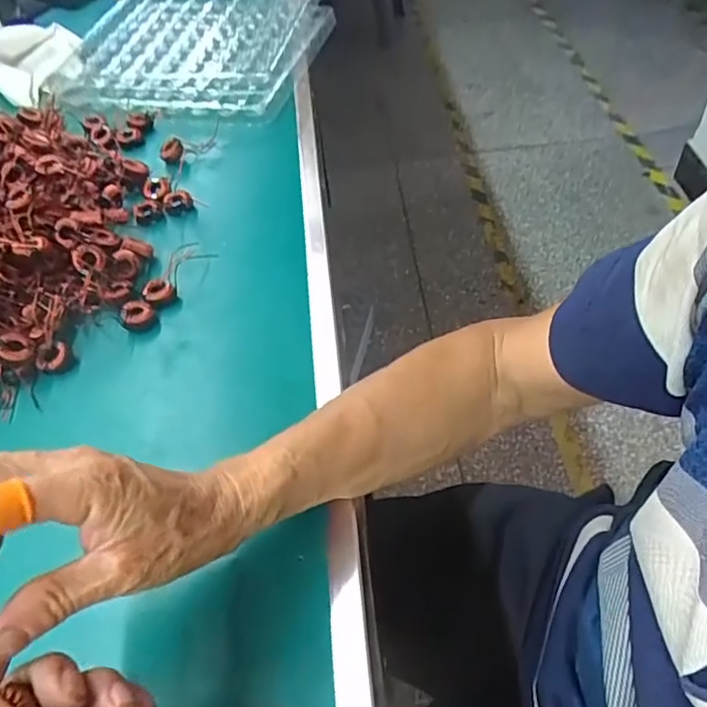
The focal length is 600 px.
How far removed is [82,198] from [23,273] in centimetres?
9.1

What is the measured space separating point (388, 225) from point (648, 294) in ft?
4.33

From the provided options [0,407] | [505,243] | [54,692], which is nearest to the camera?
[54,692]

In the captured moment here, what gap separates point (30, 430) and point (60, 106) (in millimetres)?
444

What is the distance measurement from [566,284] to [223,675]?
4.236ft

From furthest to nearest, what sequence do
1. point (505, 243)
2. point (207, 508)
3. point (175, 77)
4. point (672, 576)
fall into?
point (505, 243)
point (175, 77)
point (207, 508)
point (672, 576)

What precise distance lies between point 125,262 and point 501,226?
1.26 meters

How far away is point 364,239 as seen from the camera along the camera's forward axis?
4.984ft

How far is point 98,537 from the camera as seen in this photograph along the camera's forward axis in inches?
10.48

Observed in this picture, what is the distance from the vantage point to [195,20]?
32.80 inches

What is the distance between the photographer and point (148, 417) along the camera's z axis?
1.466 ft

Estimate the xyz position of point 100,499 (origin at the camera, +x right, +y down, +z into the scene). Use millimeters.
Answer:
(-109, 63, 264)

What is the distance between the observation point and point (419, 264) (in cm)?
158.0

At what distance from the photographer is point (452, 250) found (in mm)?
1601

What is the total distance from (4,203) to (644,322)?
51.6cm

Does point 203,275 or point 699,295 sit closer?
point 699,295

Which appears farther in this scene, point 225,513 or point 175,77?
point 175,77

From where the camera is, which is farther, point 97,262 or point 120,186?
point 120,186

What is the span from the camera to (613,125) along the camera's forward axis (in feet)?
6.27

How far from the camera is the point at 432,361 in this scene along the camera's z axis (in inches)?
15.20

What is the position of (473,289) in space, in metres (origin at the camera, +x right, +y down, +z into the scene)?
(0.293, -0.155, 1.464)

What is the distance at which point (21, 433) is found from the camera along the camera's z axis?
1.448ft

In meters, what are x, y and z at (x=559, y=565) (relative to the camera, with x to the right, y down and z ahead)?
(0.160, 0.165, 0.455)
